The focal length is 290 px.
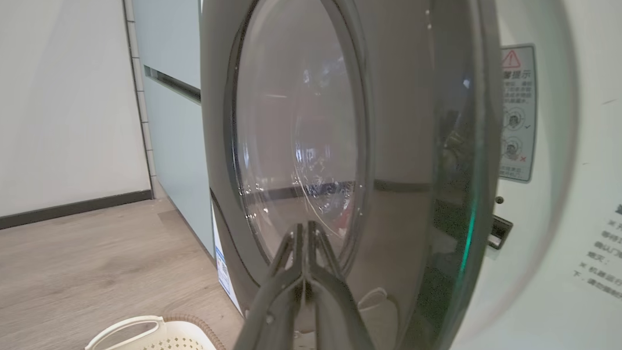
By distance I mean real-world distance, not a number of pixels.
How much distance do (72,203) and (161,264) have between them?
1.656 ft

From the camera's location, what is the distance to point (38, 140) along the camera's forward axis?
850mm

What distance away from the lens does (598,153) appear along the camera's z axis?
0.439ft

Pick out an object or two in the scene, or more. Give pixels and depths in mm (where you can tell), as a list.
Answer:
- white wall [29, 92]: 793 mm
- door [401, 149]

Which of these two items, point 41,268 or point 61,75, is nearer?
point 41,268

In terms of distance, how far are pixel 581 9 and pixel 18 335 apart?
2.989ft

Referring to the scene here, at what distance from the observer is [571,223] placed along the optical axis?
0.478ft

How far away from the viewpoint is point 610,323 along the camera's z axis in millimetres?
139

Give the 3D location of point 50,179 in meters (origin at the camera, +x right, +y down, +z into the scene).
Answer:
(-0.882, 0.014, 0.911)

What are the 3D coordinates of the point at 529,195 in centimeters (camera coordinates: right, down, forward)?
(12.5, 1.1, 16.4)

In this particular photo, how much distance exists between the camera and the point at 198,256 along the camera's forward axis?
824 millimetres

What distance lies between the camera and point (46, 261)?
707mm

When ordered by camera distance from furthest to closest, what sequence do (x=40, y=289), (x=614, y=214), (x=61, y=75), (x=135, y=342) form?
(x=61, y=75)
(x=40, y=289)
(x=135, y=342)
(x=614, y=214)

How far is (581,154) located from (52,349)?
822 mm

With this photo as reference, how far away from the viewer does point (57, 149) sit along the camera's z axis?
0.89 m

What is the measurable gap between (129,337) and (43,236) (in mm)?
614

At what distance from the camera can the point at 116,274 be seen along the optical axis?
2.333ft

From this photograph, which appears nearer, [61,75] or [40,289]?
[40,289]
